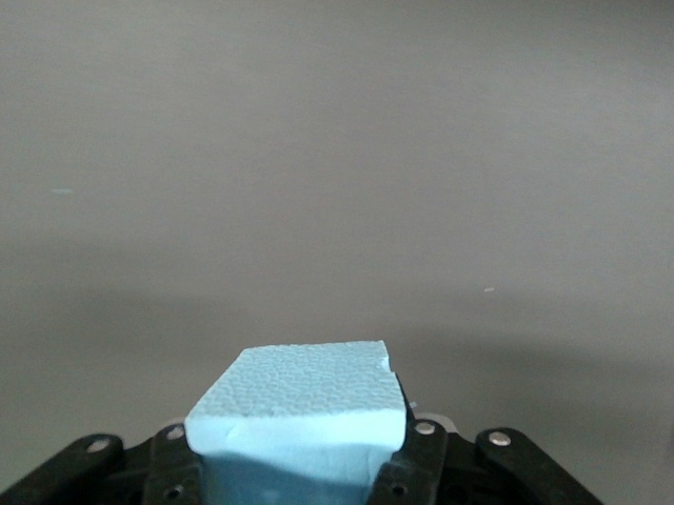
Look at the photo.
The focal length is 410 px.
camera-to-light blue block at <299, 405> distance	107 mm
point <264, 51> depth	365 mm
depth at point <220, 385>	123 mm
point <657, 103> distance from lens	370 mm
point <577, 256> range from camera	399 mm
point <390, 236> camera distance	396 mm
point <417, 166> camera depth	383 mm
